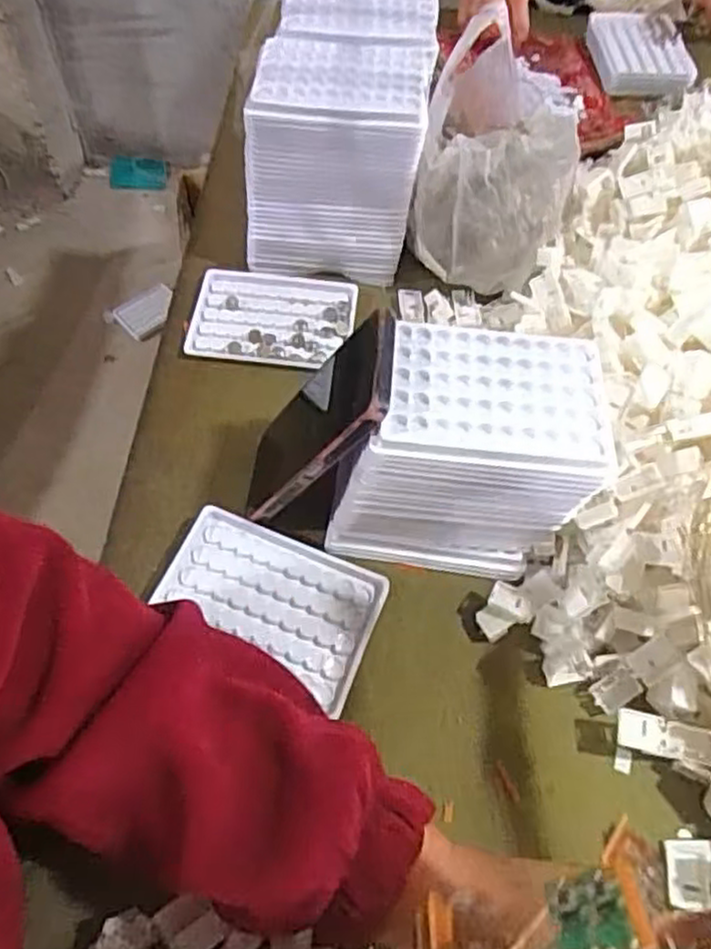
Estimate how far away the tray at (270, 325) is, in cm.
60.0
